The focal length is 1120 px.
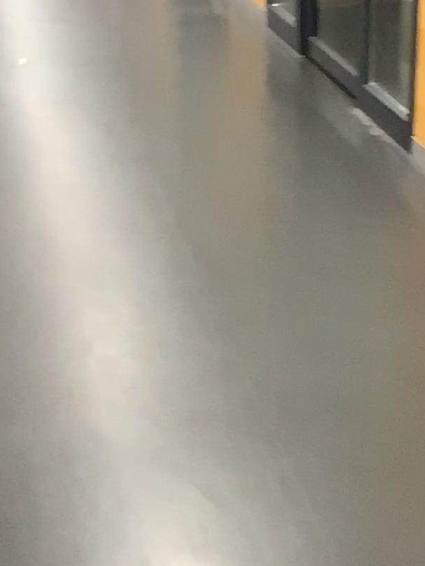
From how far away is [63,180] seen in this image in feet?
13.5

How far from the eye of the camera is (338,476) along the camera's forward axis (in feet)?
7.74

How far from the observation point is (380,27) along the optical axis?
452cm

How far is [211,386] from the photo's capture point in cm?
274

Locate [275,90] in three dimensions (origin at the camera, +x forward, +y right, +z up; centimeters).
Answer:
(502, 28, 83)

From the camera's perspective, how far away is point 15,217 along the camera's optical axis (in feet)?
12.5

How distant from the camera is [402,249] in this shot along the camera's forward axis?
343cm

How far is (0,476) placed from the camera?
7.98 ft

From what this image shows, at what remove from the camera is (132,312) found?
3.13m

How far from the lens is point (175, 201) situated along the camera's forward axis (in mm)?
3875
